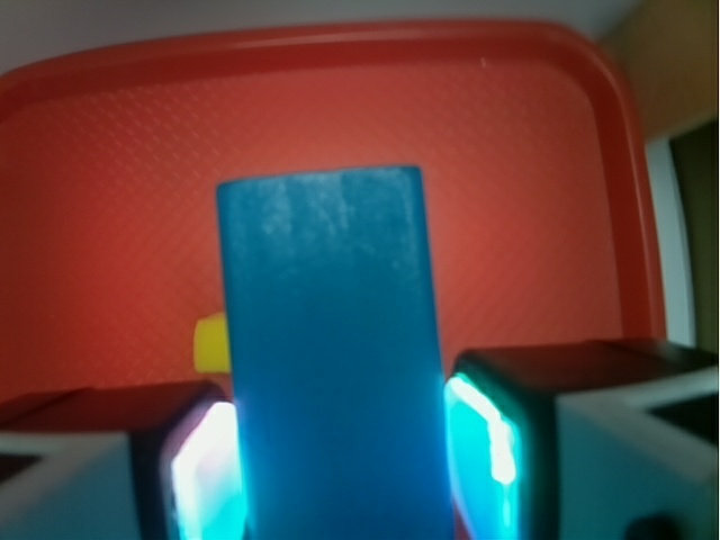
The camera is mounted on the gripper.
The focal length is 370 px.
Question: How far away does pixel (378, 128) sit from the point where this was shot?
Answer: ~7.7 inches.

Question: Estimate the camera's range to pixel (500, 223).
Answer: ~7.7 inches.

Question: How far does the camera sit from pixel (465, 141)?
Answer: ~7.7 inches.

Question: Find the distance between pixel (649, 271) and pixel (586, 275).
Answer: ~1.2 inches.

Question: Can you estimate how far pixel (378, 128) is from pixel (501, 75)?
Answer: ~3.0 inches.

